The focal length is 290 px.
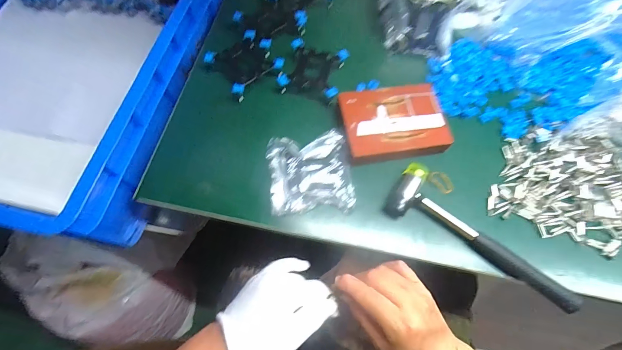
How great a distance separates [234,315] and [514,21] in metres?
0.62

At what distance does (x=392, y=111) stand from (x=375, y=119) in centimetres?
2.9

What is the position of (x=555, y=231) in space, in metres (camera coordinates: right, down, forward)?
(0.316, 0.073, 0.377)

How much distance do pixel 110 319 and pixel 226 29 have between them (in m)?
0.77

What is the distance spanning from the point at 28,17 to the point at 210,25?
35.5cm

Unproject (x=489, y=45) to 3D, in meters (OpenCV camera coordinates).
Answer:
(0.297, -0.215, 0.486)

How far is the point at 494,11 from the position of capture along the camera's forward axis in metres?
0.51

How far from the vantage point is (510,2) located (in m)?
0.51

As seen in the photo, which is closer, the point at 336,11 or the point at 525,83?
the point at 525,83

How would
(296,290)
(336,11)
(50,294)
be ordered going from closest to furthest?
(296,290) → (336,11) → (50,294)

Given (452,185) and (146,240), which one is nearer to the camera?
(452,185)

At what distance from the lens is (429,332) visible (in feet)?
0.96

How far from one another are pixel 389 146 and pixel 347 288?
188 mm

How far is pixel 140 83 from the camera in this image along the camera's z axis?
14.94 inches

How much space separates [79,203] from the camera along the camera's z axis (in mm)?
326

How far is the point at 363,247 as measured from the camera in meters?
0.38

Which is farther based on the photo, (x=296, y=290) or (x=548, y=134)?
(x=548, y=134)

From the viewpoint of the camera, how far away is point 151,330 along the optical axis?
85.3 cm

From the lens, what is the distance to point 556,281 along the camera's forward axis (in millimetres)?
356

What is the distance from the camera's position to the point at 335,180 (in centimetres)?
39.1

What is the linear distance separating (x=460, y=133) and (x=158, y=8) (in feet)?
1.86

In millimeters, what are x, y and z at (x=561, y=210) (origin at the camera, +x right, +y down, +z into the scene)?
(334, 47, 389)

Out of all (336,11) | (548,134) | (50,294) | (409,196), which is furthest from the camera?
(50,294)
